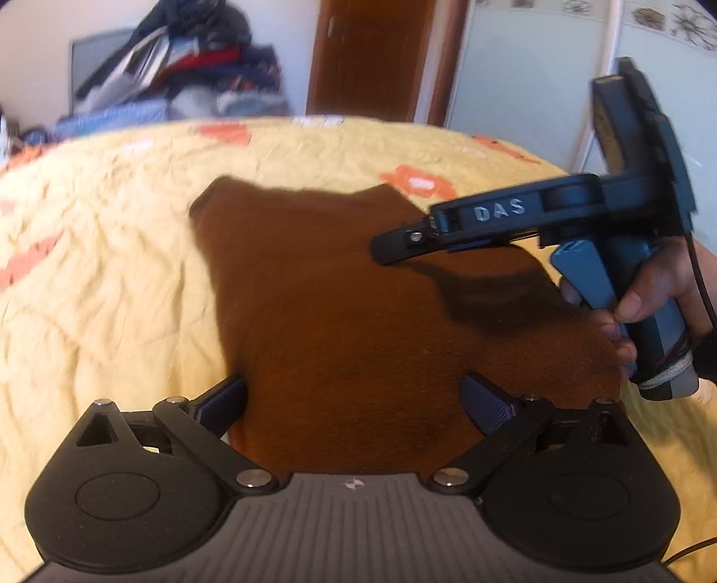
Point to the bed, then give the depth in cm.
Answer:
(112, 269), 19.1 cm

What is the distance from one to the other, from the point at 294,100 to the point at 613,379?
2.471m

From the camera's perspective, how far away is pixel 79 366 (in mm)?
132

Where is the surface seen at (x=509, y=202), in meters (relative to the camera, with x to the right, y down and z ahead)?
(0.063, -0.039, 0.121)

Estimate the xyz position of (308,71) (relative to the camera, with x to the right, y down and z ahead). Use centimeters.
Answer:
(-31.4, -159.9, 195.9)

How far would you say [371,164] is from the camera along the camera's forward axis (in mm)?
409

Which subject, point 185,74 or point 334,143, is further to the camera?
point 185,74

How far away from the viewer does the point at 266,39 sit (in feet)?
5.507

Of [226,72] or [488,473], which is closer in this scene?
[488,473]

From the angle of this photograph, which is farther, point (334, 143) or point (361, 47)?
point (361, 47)

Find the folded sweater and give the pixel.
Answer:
[359,314]

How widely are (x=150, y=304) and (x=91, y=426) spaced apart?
4.74 inches

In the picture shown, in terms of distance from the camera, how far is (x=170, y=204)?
0.878ft

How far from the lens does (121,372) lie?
0.138 metres

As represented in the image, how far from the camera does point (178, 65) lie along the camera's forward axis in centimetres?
124.1

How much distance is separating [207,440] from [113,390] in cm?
10.1

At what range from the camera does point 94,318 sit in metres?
0.158

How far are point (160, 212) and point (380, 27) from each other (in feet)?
8.224

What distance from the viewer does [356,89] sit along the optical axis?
2.142m
